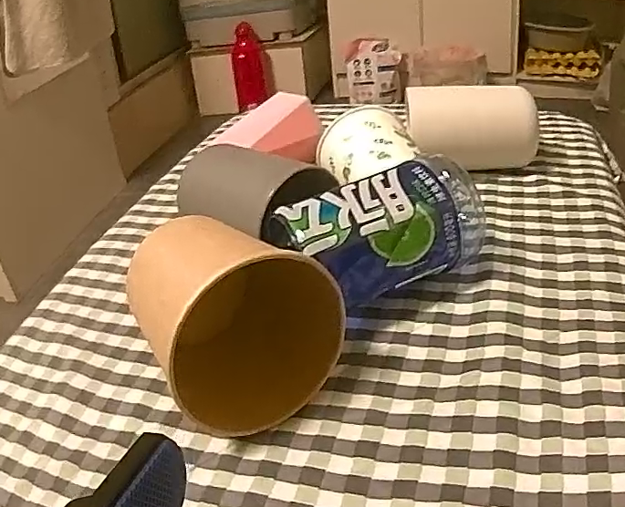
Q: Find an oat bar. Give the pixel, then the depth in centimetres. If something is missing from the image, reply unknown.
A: unknown
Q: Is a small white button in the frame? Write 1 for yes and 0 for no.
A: 0
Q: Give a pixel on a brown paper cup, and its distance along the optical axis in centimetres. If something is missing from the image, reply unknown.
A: 240,327, 30.8cm
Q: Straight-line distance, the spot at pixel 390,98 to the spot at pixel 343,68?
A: 24.1cm.
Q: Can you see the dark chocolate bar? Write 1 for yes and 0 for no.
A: 0
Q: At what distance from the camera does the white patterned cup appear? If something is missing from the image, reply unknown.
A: 37.2cm.
